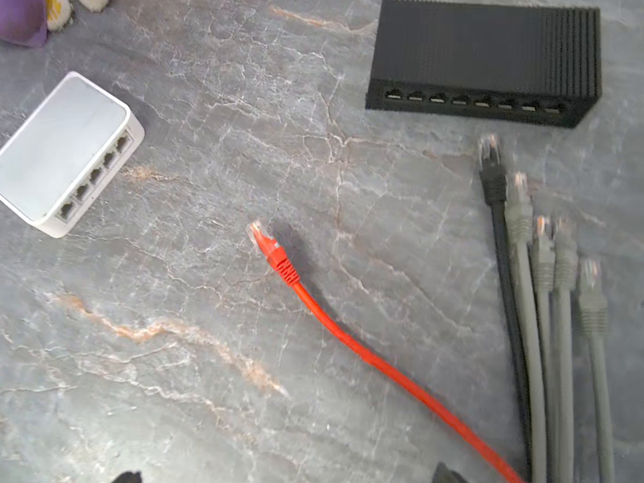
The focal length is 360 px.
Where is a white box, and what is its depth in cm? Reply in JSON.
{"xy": [52, 168], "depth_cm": 25.8}
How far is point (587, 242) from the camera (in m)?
0.23
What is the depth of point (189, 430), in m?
0.22
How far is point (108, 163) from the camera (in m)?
0.28
